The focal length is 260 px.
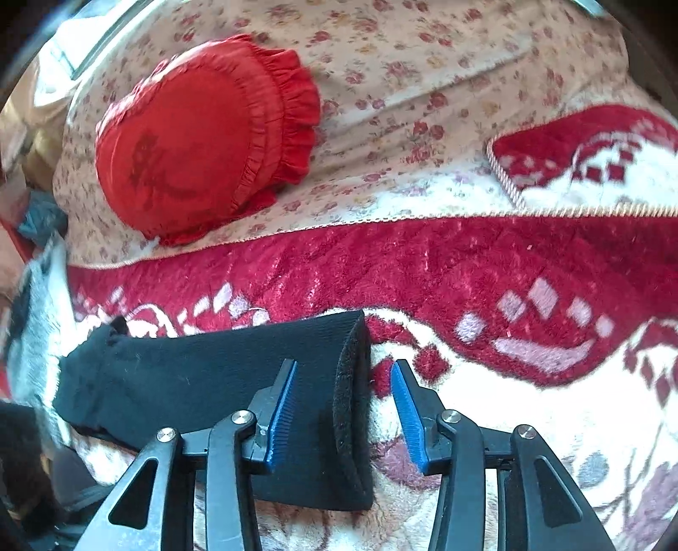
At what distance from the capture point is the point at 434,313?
0.163 m

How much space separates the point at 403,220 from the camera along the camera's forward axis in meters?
0.219

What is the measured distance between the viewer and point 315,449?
0.122m

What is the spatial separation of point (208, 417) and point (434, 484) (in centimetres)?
15.5

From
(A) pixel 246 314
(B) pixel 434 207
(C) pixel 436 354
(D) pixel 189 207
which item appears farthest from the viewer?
(D) pixel 189 207

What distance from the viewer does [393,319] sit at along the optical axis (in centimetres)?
16.8

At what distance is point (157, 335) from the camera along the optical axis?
0.770 feet

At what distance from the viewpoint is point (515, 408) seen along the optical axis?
0.115m

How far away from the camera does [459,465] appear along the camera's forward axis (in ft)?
0.178

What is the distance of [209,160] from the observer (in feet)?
0.894

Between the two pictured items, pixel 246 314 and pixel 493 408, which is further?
pixel 246 314

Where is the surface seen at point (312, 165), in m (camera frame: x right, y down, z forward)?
(-0.042, -0.198, 0.346)

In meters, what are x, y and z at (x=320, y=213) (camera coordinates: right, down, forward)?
(-0.024, -0.102, 0.295)

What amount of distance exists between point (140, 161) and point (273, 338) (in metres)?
0.346

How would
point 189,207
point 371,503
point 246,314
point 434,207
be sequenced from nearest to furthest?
point 371,503
point 246,314
point 434,207
point 189,207

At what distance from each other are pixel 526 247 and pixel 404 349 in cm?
12.6

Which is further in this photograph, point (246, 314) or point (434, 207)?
point (434, 207)

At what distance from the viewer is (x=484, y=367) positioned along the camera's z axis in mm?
134

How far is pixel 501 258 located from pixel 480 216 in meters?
0.049

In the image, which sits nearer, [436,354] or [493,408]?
[493,408]

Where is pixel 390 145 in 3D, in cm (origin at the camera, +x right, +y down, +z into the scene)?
(7.1, -22.2, 32.2)

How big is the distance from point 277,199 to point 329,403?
324 millimetres

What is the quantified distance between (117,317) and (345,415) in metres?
0.321
